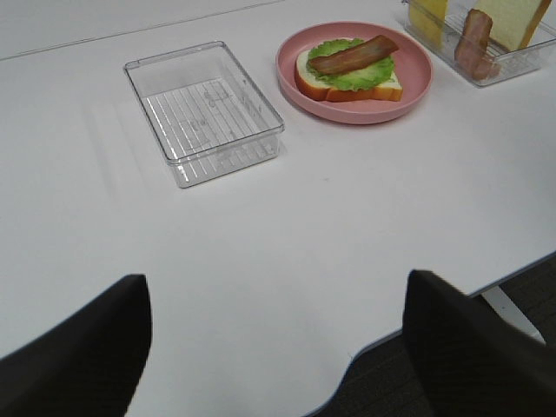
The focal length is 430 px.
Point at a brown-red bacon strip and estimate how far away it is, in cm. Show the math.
Position in the image: (354, 58)
Endpoints: (350, 47), (358, 69)
Apparent size = sqrt((358 - 350)**2 + (69 - 47)**2) = 23 px
True size ~ 3.3 cm
Distance from the camera = focal length * true size / apparent size = 430 * 3.3 / 23 = 61.7 cm
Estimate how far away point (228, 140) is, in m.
0.519
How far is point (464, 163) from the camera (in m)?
0.502
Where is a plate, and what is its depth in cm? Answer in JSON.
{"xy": [413, 67], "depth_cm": 59.6}
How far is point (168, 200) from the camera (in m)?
0.459
